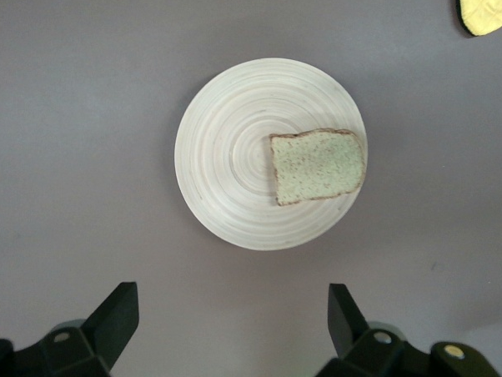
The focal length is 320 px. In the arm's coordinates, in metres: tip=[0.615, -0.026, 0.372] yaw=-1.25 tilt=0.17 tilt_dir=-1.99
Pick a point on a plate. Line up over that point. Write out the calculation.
Plate: pixel (261, 98)
Where the gripper would land: (218, 174)
Error right in the picture ≈ 0.072 m
Error up in the picture ≈ 0.117 m
Picture right, in the arm's axes = (cos(yaw), sin(yaw)) = (cos(-1.25), sin(-1.25)) = (0.315, -0.949)
Picture up, in the arm's axes = (-sin(yaw), cos(yaw)) = (0.949, 0.315)
Move = error right · picture right + error up · picture up = 0.072 · (0.315, -0.949) + 0.117 · (0.949, 0.315) = (0.134, -0.031) m
Target = tip + move = (0.615, -0.026) + (0.134, -0.031) = (0.749, -0.057) m
Distance to move = √(0.134² + (-0.031)²) = 0.138 m
Lined up before moving (within 0.02 m)? 0.138 ≥ 0.02, so no
